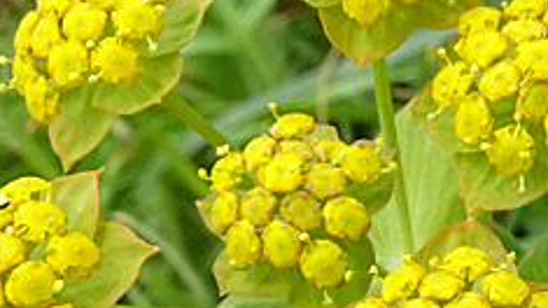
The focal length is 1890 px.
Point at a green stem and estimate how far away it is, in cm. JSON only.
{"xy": [397, 150], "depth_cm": 11.0}
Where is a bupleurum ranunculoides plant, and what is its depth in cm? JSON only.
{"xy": [297, 199], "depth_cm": 10.5}
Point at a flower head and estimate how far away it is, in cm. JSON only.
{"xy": [12, 299], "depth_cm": 10.0}
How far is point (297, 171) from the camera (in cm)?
10.5
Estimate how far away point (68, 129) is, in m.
0.113
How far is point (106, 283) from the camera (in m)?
0.104
